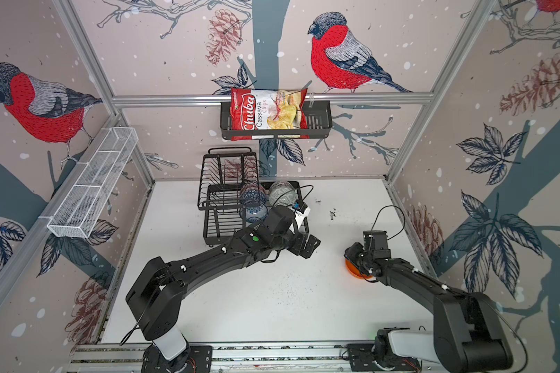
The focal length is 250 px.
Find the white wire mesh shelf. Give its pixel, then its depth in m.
(80, 208), 0.730 m
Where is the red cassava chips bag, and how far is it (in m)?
(251, 109), 0.905 m
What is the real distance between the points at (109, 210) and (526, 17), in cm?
138.7
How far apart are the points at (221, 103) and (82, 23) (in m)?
0.481
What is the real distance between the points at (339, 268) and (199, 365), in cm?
56.5
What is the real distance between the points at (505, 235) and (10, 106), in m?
1.306
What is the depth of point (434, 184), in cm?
95.2
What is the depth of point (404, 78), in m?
0.923
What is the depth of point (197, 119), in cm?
104.9
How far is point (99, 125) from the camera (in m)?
0.932
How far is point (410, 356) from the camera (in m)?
0.578
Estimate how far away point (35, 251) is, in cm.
59.5
